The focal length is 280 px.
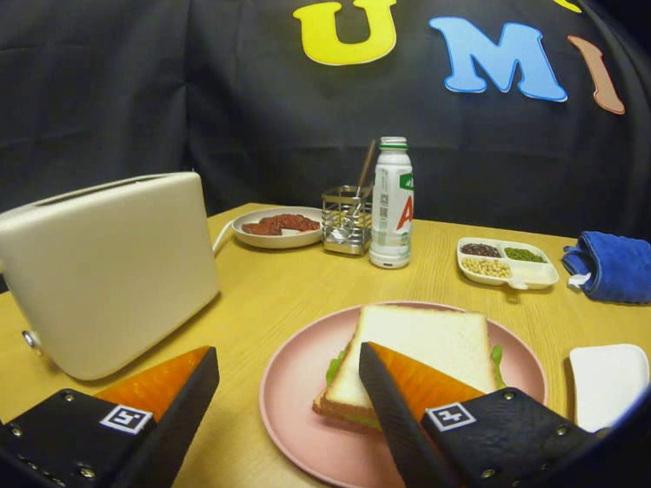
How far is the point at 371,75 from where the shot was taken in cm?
57.6

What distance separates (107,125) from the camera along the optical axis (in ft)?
1.70

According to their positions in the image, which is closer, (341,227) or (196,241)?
(196,241)

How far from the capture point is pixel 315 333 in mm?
235

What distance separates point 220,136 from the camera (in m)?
0.77

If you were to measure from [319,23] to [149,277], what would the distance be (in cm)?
83.3

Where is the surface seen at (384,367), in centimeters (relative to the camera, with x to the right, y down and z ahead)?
(3.0, 6.8, 12.0)

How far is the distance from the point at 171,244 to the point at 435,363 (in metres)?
0.24

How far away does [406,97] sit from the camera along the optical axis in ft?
1.88

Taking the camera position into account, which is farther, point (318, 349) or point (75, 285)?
point (318, 349)

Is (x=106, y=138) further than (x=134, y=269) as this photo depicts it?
Yes

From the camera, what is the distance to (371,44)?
53.5 cm

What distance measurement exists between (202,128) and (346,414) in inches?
36.61

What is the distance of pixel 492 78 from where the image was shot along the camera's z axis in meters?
0.47

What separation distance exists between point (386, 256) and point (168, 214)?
0.29 m

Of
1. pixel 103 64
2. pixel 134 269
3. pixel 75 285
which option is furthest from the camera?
pixel 103 64

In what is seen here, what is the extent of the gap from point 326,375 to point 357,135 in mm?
630

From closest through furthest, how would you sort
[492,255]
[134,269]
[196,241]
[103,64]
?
[134,269] → [196,241] → [492,255] → [103,64]

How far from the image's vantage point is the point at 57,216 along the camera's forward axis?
0.12 m

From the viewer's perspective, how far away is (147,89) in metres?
0.59

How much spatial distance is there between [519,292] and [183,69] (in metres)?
1.10

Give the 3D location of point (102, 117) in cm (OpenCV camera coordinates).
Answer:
(-59.4, -39.3, 49.7)

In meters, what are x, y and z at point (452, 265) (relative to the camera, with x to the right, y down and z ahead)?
(0.193, 0.038, 0.392)
